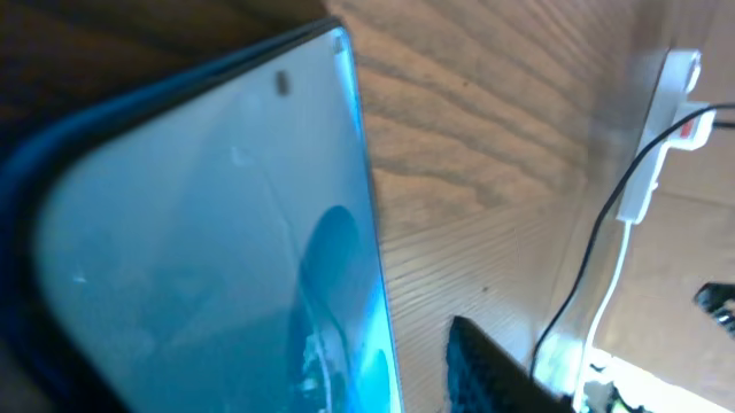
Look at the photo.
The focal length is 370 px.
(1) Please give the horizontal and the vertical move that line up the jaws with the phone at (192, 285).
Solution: Lining the jaws up with the phone at (192, 285) requires a translation of 0.030 m left and 0.031 m up.
